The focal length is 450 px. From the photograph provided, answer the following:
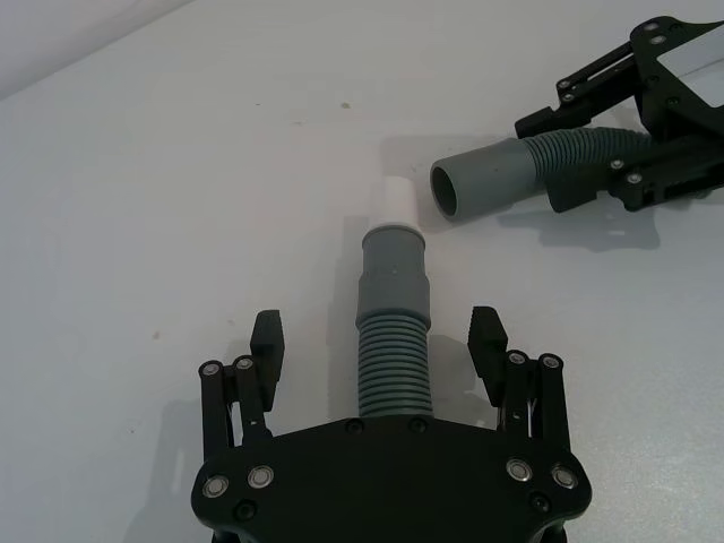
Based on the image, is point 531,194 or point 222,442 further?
point 531,194

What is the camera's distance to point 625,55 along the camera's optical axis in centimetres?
18.5

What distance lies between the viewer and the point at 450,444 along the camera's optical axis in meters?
0.100

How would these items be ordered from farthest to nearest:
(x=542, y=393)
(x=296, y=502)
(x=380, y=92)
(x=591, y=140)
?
(x=380, y=92)
(x=591, y=140)
(x=542, y=393)
(x=296, y=502)

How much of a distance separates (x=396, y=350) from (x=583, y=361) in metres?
0.074

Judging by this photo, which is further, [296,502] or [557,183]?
[557,183]

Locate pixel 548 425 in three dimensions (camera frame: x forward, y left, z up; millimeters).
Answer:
(114, -48, -39)

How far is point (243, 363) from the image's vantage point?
0.457 ft

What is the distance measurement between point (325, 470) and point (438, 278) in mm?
102

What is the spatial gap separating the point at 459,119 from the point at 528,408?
0.173 meters

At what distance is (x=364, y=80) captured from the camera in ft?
0.831

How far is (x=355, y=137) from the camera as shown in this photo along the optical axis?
0.226 meters

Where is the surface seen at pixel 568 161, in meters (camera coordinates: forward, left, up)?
(0.177, -0.083, 0.045)

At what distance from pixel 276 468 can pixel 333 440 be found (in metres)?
0.013

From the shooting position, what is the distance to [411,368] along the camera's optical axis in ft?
0.449

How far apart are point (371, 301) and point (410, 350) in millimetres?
20

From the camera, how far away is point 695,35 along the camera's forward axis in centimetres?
16.6

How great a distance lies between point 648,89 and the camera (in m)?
0.164

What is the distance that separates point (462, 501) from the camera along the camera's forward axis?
8.8cm

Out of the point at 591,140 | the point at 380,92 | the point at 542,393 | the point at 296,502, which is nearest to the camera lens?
the point at 296,502

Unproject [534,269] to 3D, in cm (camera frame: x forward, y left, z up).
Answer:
(18.4, -7.2, 0.2)

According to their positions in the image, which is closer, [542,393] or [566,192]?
[542,393]
